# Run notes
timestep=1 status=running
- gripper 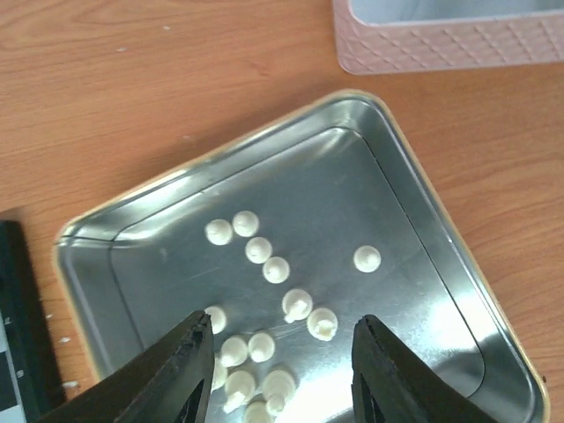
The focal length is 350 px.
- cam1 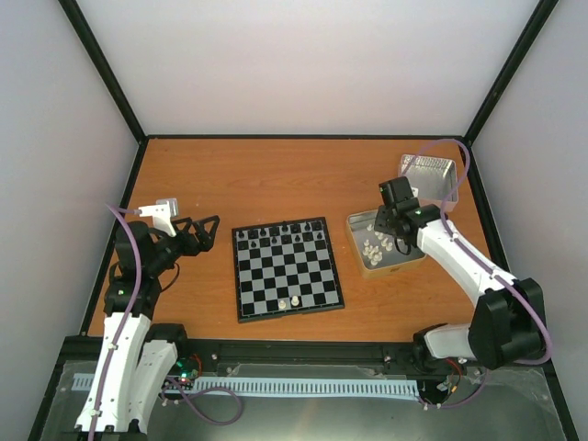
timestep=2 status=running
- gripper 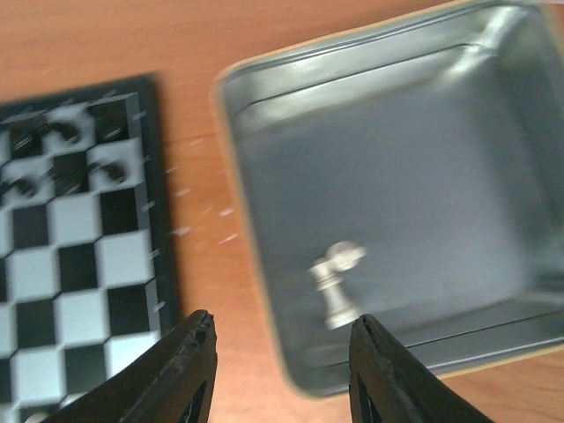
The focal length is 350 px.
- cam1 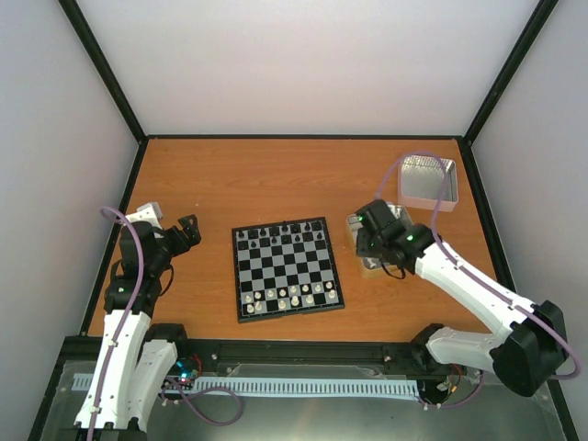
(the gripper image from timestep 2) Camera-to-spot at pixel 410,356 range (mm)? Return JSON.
{"estimate_mm": 68}
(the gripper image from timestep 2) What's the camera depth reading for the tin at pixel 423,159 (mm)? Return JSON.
{"estimate_mm": 225}
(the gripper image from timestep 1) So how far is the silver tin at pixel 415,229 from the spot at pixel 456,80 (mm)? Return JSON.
{"estimate_mm": 107}
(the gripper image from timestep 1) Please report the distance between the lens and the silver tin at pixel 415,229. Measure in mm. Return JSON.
{"estimate_mm": 210}
